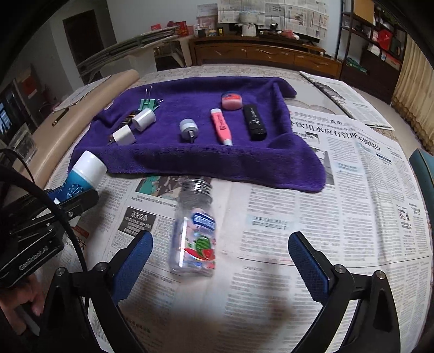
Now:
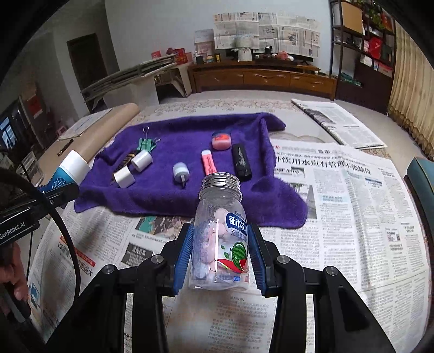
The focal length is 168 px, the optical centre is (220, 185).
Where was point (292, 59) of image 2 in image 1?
[298, 38]
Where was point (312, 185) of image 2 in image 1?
[327, 151]
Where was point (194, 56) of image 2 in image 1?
[196, 30]
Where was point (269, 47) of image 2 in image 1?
[275, 25]
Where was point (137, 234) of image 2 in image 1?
[138, 197]
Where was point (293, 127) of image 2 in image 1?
[304, 97]
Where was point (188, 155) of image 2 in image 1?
[194, 114]
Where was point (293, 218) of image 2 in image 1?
[312, 181]
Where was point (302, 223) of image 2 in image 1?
[321, 187]
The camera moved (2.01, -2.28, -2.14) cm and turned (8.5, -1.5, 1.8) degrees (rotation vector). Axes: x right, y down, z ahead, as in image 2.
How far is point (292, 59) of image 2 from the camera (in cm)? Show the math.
Match in image 1: (298, 38)
Lens distortion: too large to triangulate
Depth: about 137.5 cm
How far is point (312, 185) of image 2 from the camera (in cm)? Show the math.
Match in image 1: (327, 151)
Lens distortion: too large to triangulate
Depth: about 22.4 cm
